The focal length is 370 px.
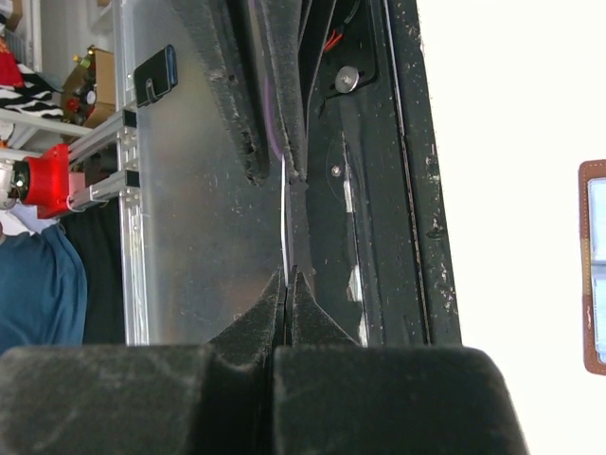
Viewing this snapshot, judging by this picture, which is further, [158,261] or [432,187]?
[158,261]

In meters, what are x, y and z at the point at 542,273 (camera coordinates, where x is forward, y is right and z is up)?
(0.297, 0.191, -0.035)

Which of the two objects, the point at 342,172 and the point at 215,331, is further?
the point at 215,331

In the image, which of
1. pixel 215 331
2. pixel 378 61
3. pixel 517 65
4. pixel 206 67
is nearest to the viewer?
pixel 206 67

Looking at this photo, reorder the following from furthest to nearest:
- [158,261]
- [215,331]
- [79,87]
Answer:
1. [79,87]
2. [158,261]
3. [215,331]

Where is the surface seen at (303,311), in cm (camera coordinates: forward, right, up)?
(10.0, -0.1, -2.2)

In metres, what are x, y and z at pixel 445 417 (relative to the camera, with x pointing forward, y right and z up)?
(0.030, 0.011, -0.015)

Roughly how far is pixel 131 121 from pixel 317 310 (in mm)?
725

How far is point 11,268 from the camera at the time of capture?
2.922ft

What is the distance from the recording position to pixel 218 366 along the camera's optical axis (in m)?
0.040

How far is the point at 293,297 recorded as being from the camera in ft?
0.363

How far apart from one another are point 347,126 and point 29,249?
0.919m

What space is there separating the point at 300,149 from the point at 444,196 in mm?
267

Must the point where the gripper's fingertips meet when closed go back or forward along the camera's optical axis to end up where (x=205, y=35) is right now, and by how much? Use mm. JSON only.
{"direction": "back", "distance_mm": 55}

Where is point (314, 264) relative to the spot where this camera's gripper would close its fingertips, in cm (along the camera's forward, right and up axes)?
(28.7, 1.7, -2.2)

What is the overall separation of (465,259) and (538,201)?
0.248 feet

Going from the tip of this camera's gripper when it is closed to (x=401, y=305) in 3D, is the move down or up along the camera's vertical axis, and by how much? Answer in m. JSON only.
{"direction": "down", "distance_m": 0.057}

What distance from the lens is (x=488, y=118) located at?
325 millimetres

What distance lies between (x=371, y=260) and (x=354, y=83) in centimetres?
19.1

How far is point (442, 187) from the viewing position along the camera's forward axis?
0.348m

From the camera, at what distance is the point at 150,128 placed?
0.674 m

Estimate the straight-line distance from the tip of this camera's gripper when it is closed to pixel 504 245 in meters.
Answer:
0.241

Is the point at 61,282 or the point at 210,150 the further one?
the point at 61,282

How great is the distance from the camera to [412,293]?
0.367 m

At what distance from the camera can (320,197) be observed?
0.433 metres

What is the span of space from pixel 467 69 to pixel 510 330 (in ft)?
0.766

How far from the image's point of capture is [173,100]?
2.061 ft
